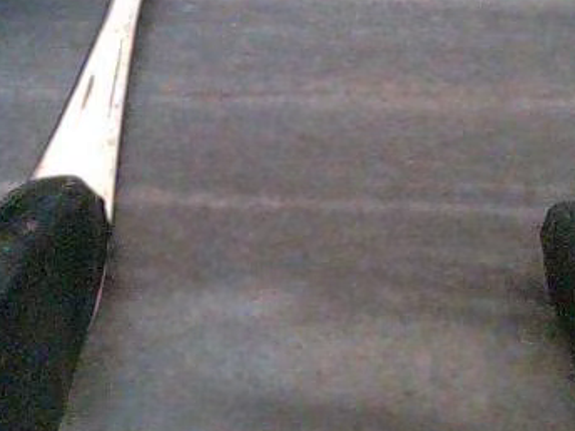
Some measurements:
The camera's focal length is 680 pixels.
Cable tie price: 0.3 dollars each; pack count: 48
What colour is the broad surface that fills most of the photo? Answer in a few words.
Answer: Grey
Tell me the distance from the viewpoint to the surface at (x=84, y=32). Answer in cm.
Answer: 12.7 cm.
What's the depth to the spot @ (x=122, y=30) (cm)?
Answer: 12.3 cm.
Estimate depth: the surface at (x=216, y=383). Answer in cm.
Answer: 9.6 cm.
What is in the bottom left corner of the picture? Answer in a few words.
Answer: A black gripper finger
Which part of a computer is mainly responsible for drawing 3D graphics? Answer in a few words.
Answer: The GPU (graphics processor)
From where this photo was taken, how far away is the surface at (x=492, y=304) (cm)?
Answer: 10.5 cm.
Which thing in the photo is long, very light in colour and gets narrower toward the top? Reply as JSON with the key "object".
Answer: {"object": "whitish strip"}
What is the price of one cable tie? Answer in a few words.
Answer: 0.3 dollars
